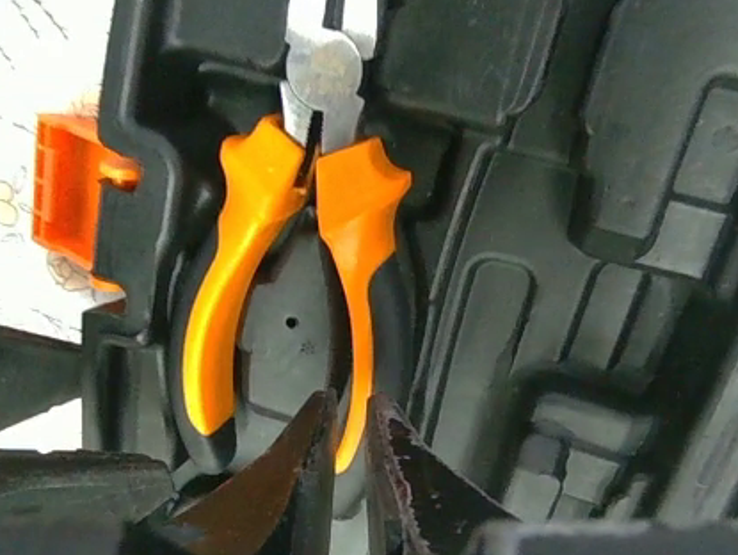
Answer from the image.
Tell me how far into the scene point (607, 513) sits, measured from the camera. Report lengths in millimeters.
159
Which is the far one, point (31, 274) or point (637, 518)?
point (31, 274)
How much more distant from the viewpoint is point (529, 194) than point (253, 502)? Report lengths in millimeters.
77
